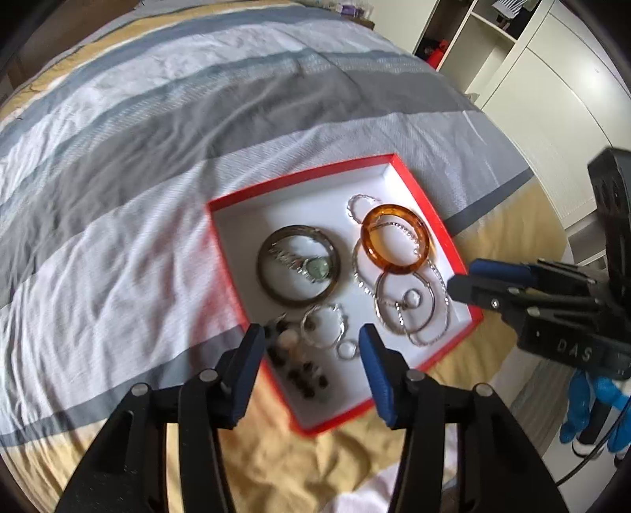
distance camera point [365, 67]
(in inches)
14.6 inches
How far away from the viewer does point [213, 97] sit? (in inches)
10.9 inches
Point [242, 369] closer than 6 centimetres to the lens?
No
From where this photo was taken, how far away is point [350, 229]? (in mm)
240 millimetres
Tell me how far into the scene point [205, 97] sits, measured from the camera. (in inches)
10.9 inches
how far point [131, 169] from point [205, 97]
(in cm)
15.9 centimetres
